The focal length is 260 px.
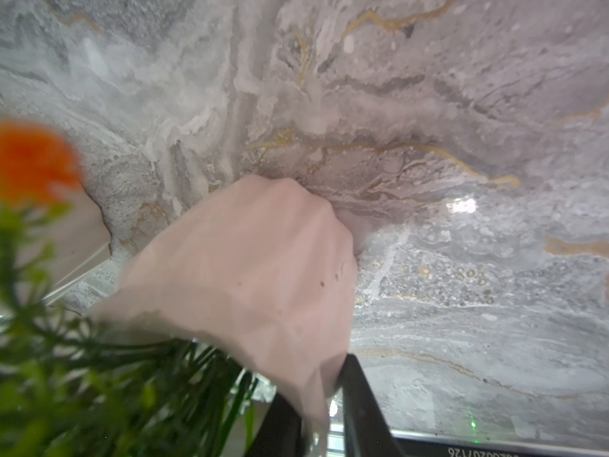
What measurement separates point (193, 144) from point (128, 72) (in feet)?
0.136

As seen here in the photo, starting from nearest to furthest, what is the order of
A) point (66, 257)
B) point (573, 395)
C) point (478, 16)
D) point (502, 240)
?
point (478, 16)
point (502, 240)
point (573, 395)
point (66, 257)

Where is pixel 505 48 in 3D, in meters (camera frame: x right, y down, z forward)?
(0.068, -0.056, 0.081)

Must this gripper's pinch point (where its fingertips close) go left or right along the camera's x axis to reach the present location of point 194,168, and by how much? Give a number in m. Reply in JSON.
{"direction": "left", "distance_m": 0.066}

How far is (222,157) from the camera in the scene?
0.134 metres

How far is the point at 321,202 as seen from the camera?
12.3 cm

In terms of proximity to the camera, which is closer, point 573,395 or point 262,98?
point 262,98

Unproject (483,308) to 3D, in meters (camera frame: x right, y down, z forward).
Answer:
(0.094, 0.039, 0.128)

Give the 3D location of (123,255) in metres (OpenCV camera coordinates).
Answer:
(-0.133, 0.019, 0.199)

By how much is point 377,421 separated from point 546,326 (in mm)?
118

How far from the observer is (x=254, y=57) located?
0.351 feet

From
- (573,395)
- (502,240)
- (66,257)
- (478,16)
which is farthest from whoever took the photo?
(66,257)

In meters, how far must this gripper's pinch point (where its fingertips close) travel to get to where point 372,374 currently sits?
0.104

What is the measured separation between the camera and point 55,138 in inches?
6.43

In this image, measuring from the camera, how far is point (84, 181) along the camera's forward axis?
17.3 cm

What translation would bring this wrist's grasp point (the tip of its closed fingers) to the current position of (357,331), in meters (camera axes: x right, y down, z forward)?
(0.028, 0.012, 0.068)

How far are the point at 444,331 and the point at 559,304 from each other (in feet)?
0.178

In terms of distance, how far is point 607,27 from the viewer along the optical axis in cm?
7.1

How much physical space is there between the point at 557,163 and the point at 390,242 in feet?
0.231

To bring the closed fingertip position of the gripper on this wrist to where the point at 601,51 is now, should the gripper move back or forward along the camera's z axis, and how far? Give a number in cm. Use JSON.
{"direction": "back", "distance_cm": 2.2}

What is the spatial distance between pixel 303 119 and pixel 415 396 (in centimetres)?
18.4

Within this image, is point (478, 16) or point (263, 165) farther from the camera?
point (263, 165)

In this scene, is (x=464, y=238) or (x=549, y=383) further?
(x=549, y=383)

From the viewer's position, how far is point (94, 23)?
121 mm

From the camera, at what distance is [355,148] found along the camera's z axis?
0.111 meters

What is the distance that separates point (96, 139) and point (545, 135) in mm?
218

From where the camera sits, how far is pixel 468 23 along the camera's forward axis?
0.081 meters
